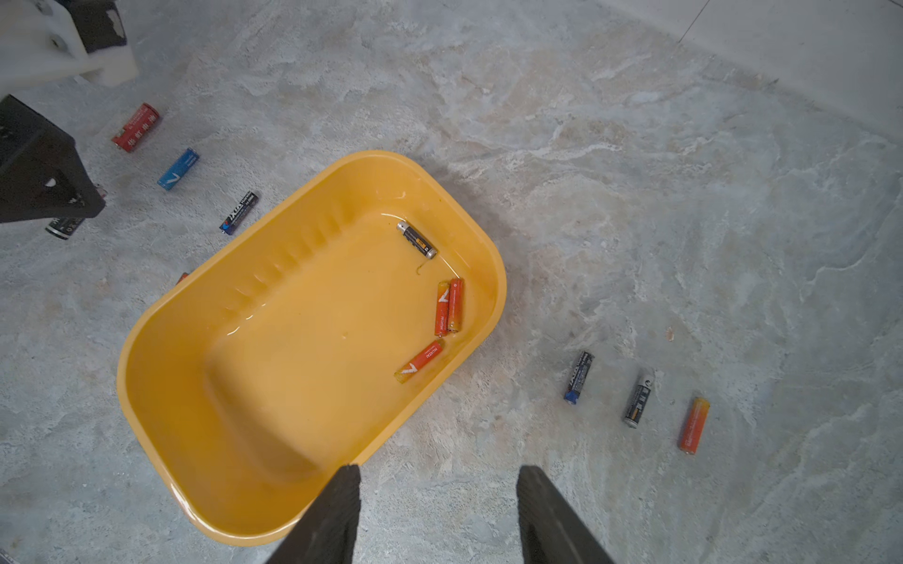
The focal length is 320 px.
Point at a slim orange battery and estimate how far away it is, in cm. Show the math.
Position in the image: (456, 296)
Edge pixels: (454, 332), (457, 278)
Size in the image = √((457 - 454)² + (332 - 278)²) = 54 px
Physical size ≈ 4.5 cm
Distance from the camera = focal length · physical size / size in the image = 320 · 4.5 / 54 = 26.7 cm
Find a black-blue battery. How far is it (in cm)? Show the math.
Position in the image: (249, 200)
Edge pixels: (224, 232), (254, 193)
Size in the image = √((254 - 224)² + (232 - 193)²) = 49 px
Physical size ≈ 4.4 cm
Distance from the camera = focal length · physical size / size in the image = 320 · 4.4 / 49 = 28.7 cm
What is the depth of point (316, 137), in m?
0.33
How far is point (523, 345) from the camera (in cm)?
28.0
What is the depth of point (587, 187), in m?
0.32
